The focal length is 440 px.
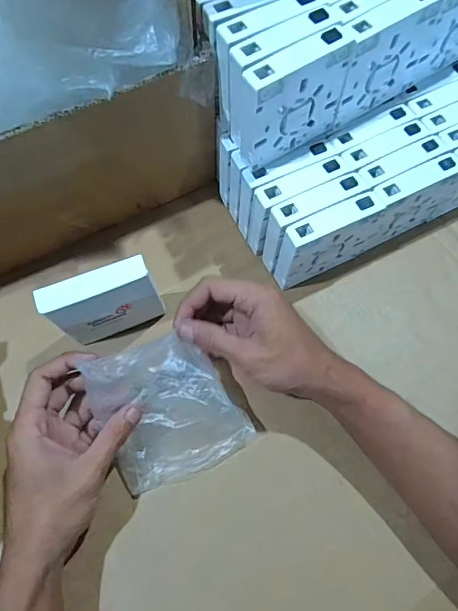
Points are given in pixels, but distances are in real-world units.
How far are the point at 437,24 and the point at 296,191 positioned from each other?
0.172 metres

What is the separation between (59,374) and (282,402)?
0.186 m

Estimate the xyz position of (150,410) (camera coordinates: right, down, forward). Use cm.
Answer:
(-6.3, 8.5, 35.3)

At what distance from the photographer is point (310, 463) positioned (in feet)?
1.207

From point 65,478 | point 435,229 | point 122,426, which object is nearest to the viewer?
point 65,478

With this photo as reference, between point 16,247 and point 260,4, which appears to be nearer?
point 260,4

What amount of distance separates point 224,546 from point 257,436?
0.287ft

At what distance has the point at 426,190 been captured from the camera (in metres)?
0.385

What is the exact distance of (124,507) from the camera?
354 millimetres

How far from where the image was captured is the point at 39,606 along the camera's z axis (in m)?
0.282

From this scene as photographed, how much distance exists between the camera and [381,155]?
380 millimetres

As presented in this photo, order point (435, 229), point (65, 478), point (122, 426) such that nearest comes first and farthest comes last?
point (65, 478), point (122, 426), point (435, 229)

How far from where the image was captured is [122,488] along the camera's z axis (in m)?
0.358

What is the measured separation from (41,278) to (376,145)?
33.7 centimetres

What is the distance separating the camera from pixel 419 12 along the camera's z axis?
12.84 inches

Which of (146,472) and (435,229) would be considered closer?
(146,472)

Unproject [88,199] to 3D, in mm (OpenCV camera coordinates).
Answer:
(-128, -97, 399)

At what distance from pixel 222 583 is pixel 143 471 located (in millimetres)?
104

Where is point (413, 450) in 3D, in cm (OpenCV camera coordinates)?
(13.3, 10.4, 31.5)

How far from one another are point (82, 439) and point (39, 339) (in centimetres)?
10.9

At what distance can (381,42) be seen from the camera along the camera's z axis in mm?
330

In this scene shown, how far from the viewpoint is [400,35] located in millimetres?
336
